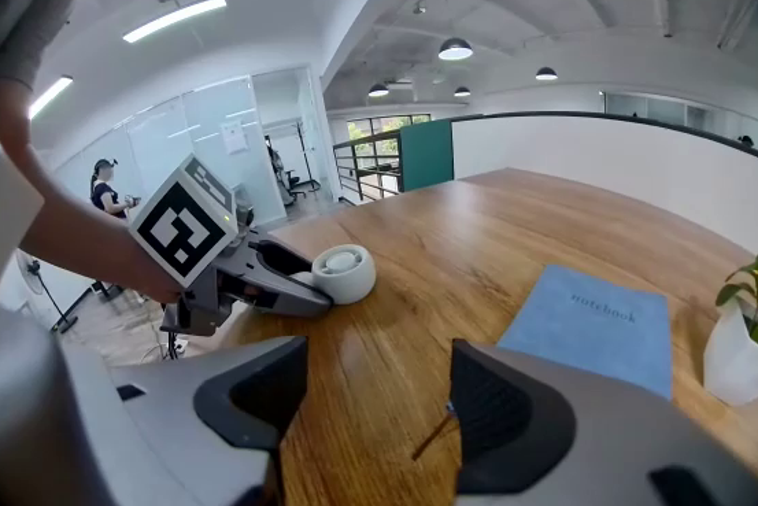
Q1. In this image, is the fan @ [343, 270] narrower than 5 cm?
A1. nope

Q2. distance from camera to the fan @ [343, 270], in centimeters? Digits only.
A2. 21.8

